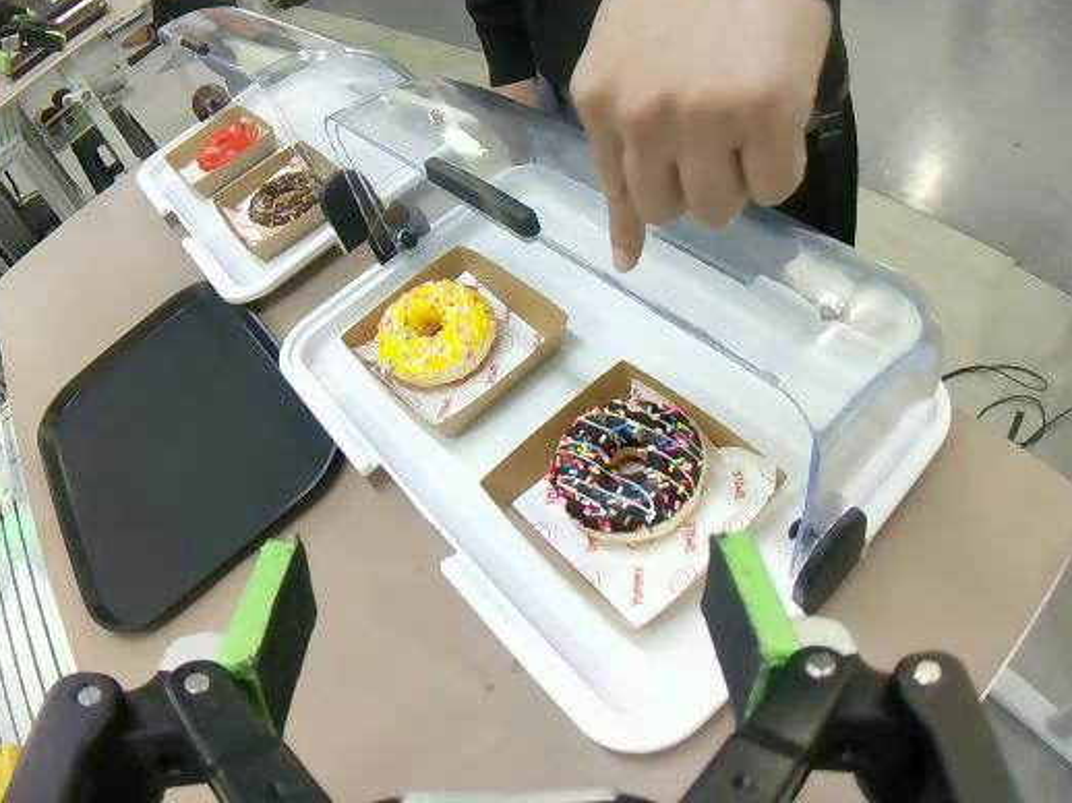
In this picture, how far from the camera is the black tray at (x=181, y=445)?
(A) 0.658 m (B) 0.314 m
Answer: A
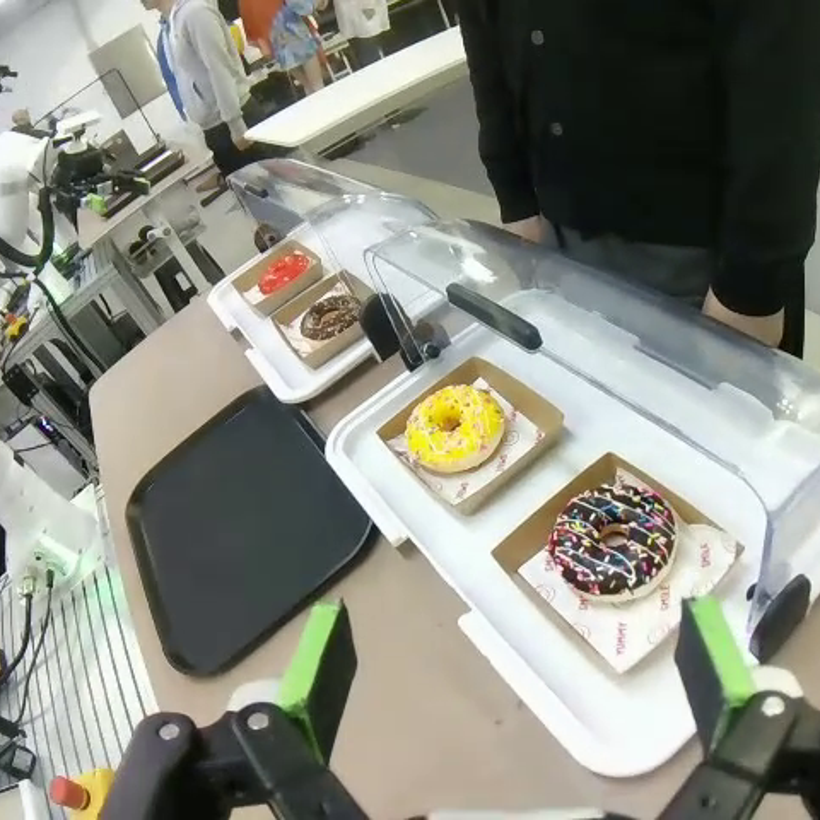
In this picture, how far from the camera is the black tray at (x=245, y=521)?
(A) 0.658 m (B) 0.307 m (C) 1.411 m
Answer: A
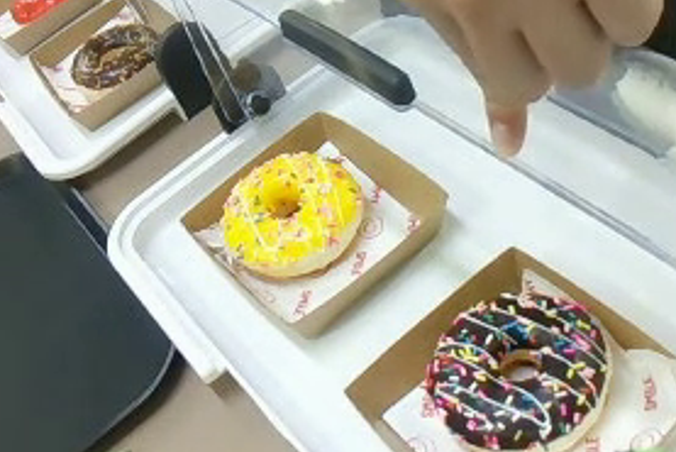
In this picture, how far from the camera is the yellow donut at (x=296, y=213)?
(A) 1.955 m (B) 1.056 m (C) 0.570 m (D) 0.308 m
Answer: C
